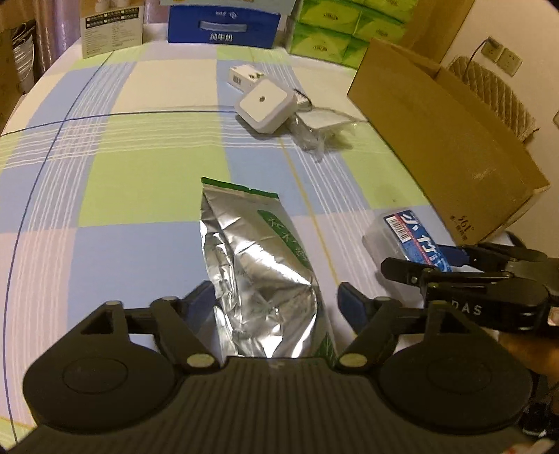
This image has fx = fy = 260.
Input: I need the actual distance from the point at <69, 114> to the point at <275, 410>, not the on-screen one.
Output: roughly 395 mm
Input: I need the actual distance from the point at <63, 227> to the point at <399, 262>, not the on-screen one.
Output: roughly 286 mm
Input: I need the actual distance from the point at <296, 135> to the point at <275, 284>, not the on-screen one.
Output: roughly 223 mm
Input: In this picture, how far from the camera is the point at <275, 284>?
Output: roughly 127 mm
